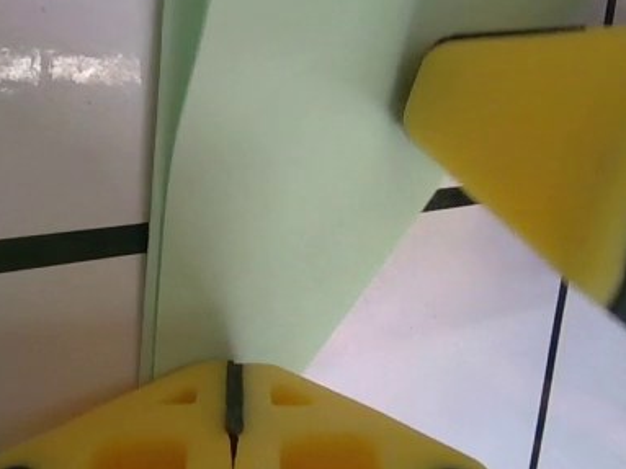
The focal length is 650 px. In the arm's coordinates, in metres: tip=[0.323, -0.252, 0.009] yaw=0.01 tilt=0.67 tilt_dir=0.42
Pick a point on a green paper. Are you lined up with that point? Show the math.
Green paper: pixel (298, 177)
Going straight down, the gripper lands at: (224, 389)
Error right in the picture ≈ 0.013 m
Error up in the picture ≈ 0.031 m
Picture right, in the arm's axes = (cos(yaw), sin(yaw)) = (cos(0.01), sin(0.01)) = (1.000, 0.010)
Picture up, in the arm's axes = (-sin(yaw), cos(yaw)) = (-0.010, 1.000)
Move = error right × picture right + error up × picture up = 0.013 × (1.000, 0.010) + 0.031 × (-0.010, 1.000) = (0.013, 0.031) m
Target = tip + move = (0.323, -0.252) + (0.013, 0.031) = (0.336, -0.221) m
Distance to move = √(0.013² + 0.031²) = 0.034 m
Lined up (within 0.02 m)? 0.034 ≥ 0.02, so no
